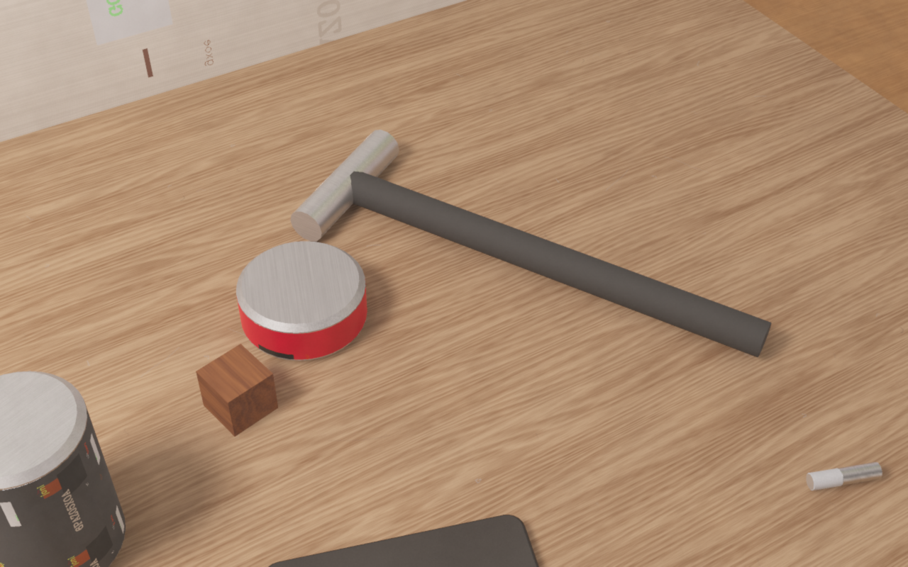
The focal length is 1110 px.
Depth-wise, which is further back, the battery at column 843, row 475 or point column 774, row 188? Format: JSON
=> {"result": "point column 774, row 188"}
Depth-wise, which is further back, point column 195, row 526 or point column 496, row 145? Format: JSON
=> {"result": "point column 496, row 145"}
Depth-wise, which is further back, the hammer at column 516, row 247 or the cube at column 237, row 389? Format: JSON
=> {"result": "hammer"}
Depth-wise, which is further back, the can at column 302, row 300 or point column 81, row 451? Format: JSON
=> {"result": "can at column 302, row 300"}
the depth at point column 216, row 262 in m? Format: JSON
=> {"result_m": 0.795}
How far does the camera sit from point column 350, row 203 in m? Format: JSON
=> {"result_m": 0.827}
